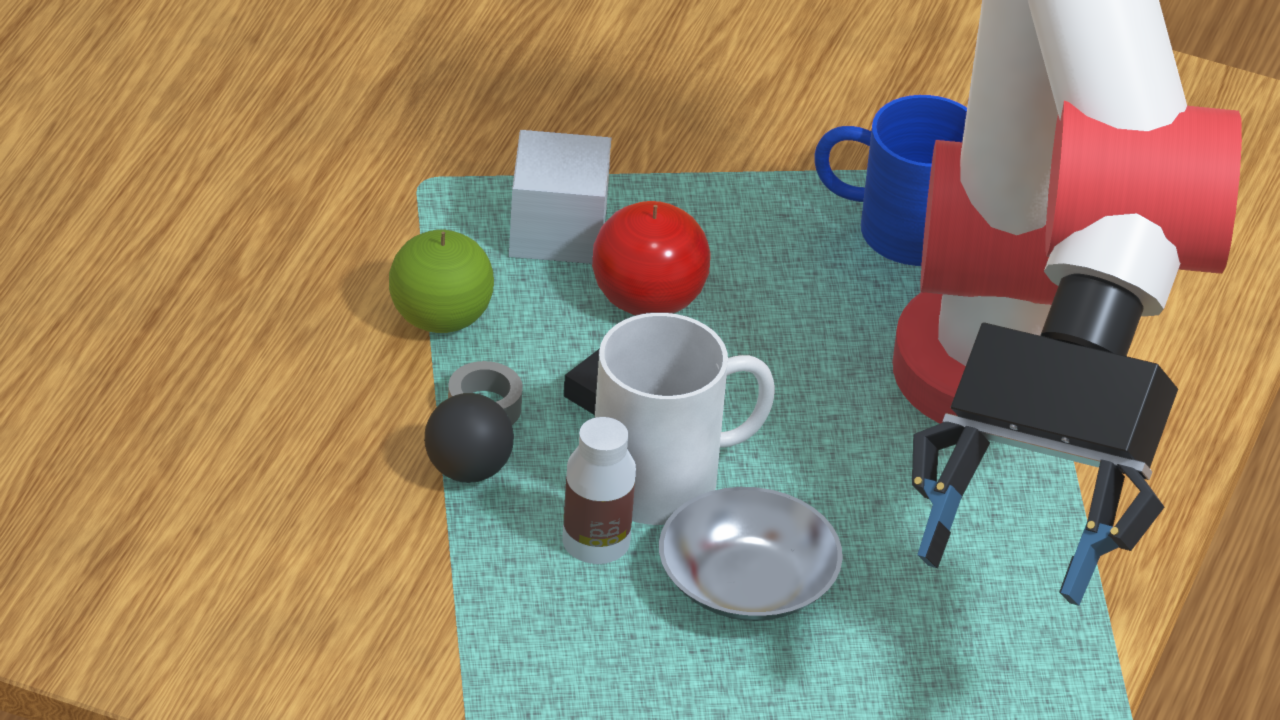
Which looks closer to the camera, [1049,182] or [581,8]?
[1049,182]

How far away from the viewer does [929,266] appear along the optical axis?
314.4cm

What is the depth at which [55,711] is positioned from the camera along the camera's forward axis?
9.882ft

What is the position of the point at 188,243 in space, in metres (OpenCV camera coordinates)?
(-0.301, -0.078, 3.319)

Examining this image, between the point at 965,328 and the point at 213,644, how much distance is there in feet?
1.746

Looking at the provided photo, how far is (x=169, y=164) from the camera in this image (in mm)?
3378

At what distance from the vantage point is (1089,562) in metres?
2.890

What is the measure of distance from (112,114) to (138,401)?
0.954 ft

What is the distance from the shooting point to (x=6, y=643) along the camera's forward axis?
3.034 meters

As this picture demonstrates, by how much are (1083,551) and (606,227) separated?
0.511 m

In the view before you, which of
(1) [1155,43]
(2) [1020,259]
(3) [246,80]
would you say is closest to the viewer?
(1) [1155,43]

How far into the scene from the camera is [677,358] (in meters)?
3.150

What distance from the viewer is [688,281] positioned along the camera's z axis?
325.2 centimetres

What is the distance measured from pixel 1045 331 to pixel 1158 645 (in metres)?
0.265

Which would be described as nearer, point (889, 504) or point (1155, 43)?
point (1155, 43)

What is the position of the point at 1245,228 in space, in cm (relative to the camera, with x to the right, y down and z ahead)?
(41.3, -9.0, 339.3)

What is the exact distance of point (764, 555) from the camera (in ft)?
10.246

